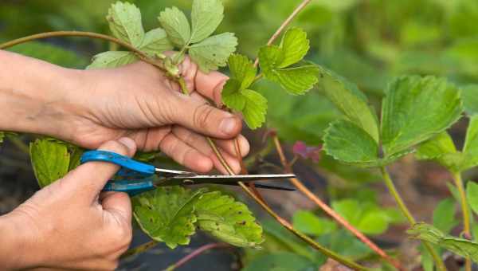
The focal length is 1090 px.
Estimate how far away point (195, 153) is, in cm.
93.3
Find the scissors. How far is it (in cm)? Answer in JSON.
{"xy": [165, 178], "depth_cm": 88.5}
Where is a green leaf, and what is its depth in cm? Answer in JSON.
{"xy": [417, 111], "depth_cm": 93.1}
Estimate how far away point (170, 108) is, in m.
0.886
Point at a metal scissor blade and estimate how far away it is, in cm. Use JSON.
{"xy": [221, 178], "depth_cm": 87.2}
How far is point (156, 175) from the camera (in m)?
0.892
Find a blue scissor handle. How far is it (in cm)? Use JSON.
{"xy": [124, 172], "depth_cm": 87.9}
